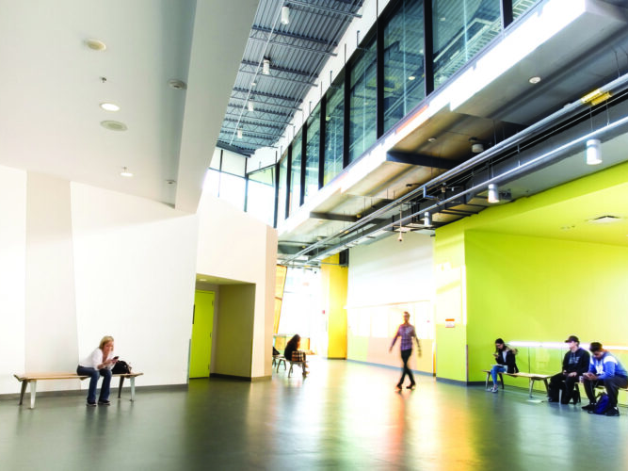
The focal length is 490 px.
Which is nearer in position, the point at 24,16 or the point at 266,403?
the point at 24,16

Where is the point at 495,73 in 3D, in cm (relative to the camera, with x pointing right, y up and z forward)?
(242, 215, 646)

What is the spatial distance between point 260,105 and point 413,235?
684 centimetres

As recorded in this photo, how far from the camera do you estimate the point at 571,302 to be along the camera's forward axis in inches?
498

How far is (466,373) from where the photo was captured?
11.7 m

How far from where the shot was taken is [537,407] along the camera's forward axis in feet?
27.6

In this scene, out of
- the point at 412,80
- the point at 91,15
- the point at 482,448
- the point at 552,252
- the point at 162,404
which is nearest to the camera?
the point at 91,15

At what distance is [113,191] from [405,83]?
623cm

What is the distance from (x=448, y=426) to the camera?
6.11 meters

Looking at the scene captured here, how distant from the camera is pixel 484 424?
6.35 meters

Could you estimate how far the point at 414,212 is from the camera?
12496 mm

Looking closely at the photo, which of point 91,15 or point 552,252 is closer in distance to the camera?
point 91,15

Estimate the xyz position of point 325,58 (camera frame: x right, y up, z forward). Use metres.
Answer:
(0.33, 5.09, 14.11)

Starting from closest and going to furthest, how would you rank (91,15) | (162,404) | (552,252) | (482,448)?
(91,15) < (482,448) < (162,404) < (552,252)

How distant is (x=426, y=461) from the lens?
4.25 meters

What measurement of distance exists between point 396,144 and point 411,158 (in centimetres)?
57

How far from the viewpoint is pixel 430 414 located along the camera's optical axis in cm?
703

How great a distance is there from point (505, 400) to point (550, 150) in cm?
467

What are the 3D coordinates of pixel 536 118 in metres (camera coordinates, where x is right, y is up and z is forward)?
(3.52, 1.86, 7.67)

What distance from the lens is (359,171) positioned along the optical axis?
10.9 metres

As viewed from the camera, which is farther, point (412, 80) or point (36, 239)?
point (412, 80)

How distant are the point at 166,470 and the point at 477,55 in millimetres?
6641

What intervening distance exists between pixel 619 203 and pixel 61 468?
9473 mm
